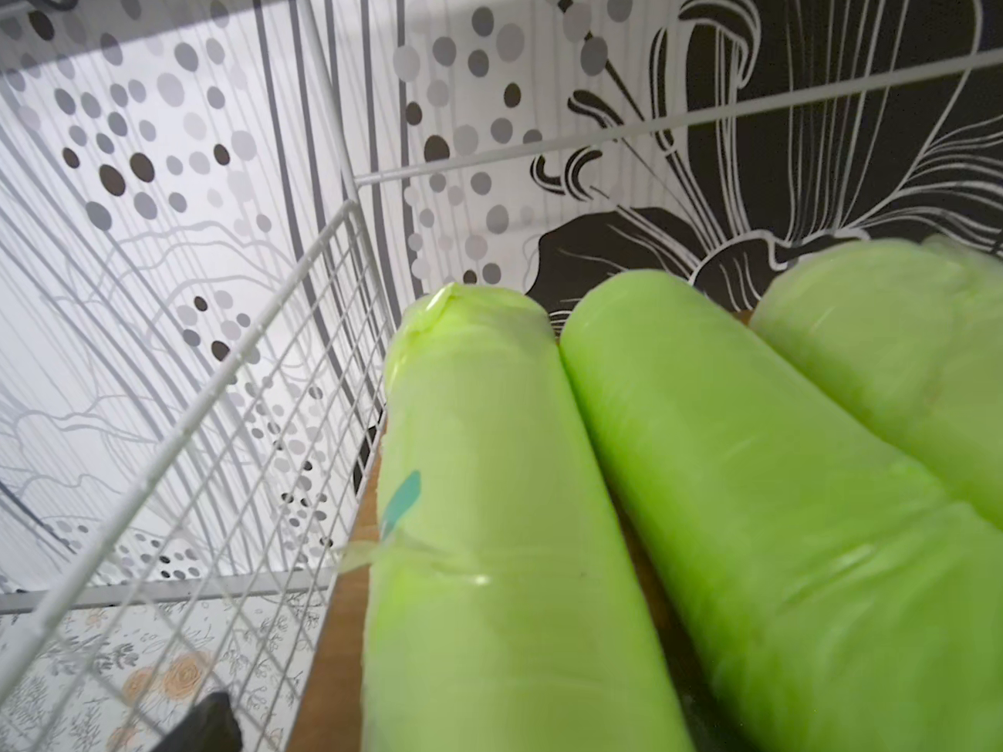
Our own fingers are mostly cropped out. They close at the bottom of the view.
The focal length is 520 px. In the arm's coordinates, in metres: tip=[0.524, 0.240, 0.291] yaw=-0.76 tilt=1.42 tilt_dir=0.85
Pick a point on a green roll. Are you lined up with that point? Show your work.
Green roll: at (960, 686)
Where the gripper would land if lowered vertically: (450, 720)
Error right in the image: about 0.067 m
Error up in the image: about -0.014 m, ignoring height (the point only appears above the landing spot because of the viewpoint)
Image right, in the arm's axes = (cos(yaw), sin(yaw)) = (cos(-0.76), sin(-0.76)) = (0.725, -0.689)
Image up, in the arm's axes = (-sin(yaw), cos(yaw)) = (0.689, 0.725)
Move = error right * image right + error up * image up = 0.067 * (0.725, -0.689) + (-0.014) * (0.689, 0.725) = (0.039, -0.056) m
Target = tip + move = (0.524, 0.240) + (0.039, -0.056) = (0.563, 0.184) m
Distance to move = sqrt(0.039^2 + (-0.056)^2) = 0.068 m
Lined up (within 0.02 m)? 0.068 >= 0.02, so no
